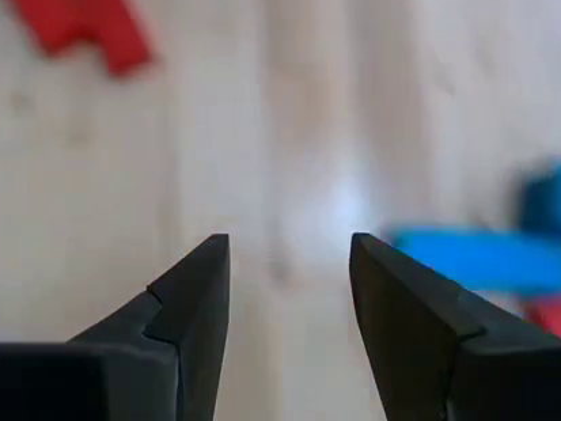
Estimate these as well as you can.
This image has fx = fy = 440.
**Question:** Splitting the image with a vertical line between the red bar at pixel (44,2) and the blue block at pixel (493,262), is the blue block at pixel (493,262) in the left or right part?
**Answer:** Right

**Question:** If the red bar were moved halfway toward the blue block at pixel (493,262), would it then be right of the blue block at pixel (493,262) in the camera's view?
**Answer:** No

